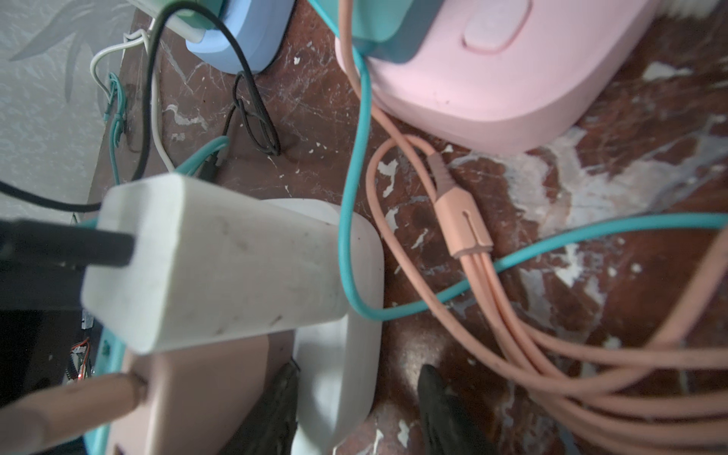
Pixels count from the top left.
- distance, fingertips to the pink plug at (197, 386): 2.0 inches
